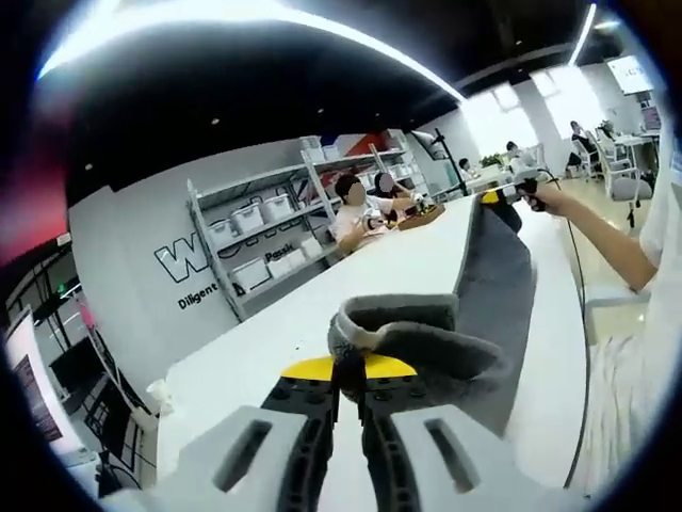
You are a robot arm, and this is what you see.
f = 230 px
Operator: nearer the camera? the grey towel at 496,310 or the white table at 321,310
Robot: grey towel
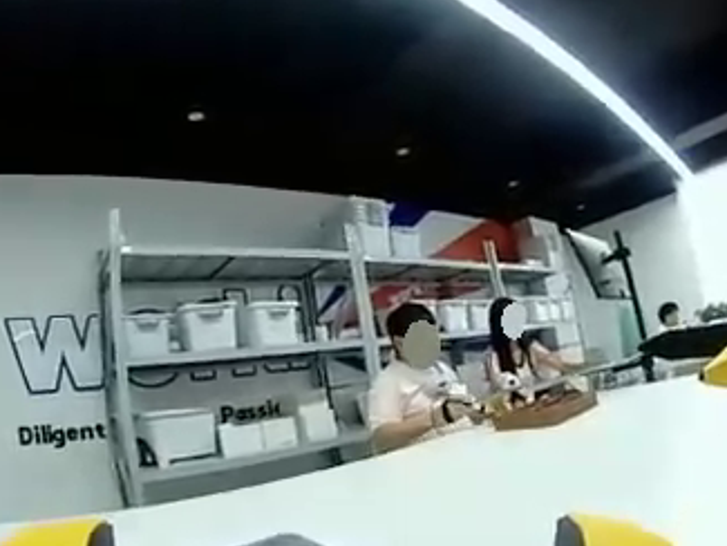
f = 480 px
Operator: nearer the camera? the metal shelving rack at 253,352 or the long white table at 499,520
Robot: long white table
